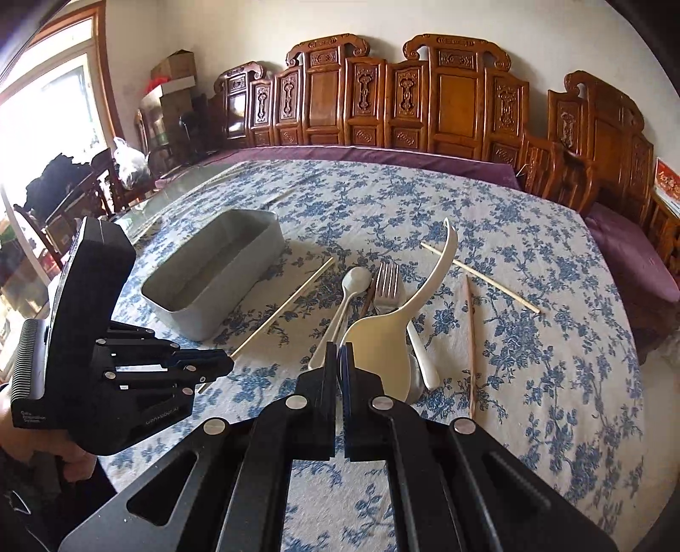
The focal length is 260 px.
In camera coordinates, the large white rice paddle at (383, 340) has a depth of 6 inches.
The depth at pixel (335, 307) is 12 inches.
From where the picture was taken, pixel (132, 273) is about 16 inches away.
In this image, the depth of pixel (251, 109) is roughly 54 inches.
Measured from the camera, pixel (439, 345) is 10 inches away.
Of the pair pixel (242, 443) and pixel (363, 485), the one farther out is pixel (363, 485).
Pixel (504, 165) is at a depth of 36 inches.
